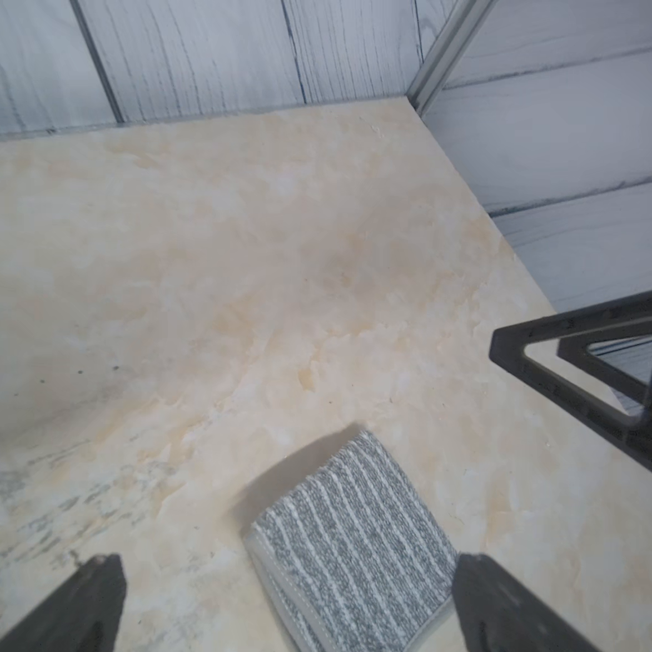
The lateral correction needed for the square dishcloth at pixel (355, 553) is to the right.
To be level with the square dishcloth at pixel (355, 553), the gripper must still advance 11.1 cm.
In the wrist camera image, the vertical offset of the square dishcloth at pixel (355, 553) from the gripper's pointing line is 15.7 cm down.
